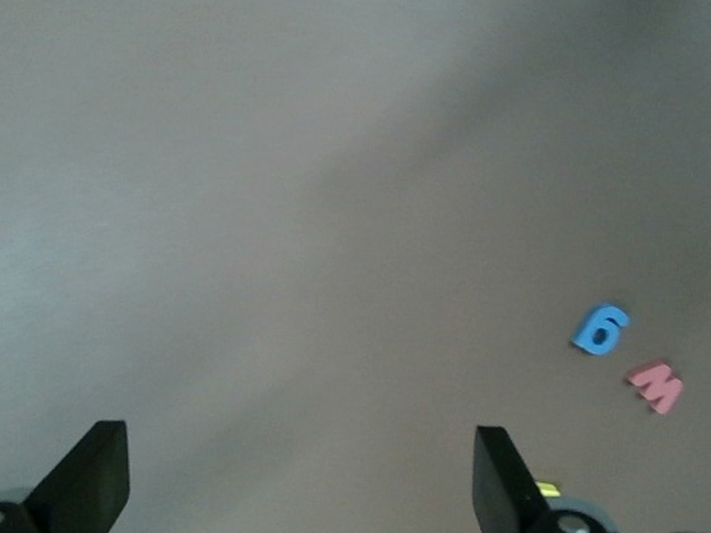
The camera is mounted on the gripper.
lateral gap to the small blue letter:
right by 7.0 in
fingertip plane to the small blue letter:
8.3 in
